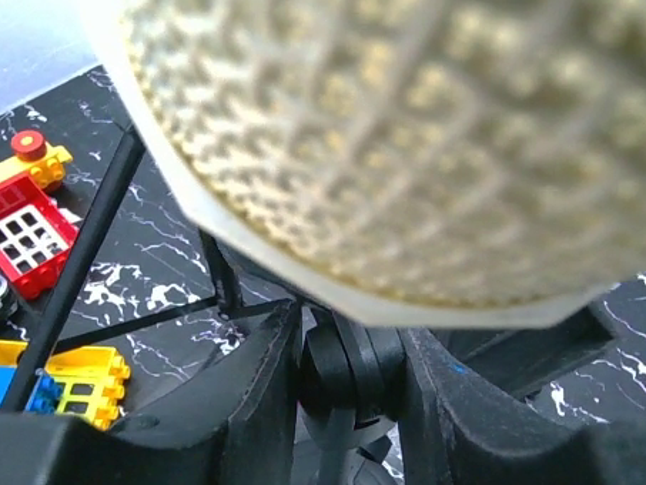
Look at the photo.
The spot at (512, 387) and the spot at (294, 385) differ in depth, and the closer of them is the spot at (294, 385).
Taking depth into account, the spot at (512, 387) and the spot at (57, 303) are 233 millimeters apart.
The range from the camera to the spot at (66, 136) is 608 millimeters.
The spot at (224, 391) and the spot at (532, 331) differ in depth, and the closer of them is the spot at (224, 391).
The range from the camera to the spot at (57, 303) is 301 millimeters.
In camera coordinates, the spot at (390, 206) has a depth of 64 millimeters.
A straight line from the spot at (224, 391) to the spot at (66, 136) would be 596 millimeters long.
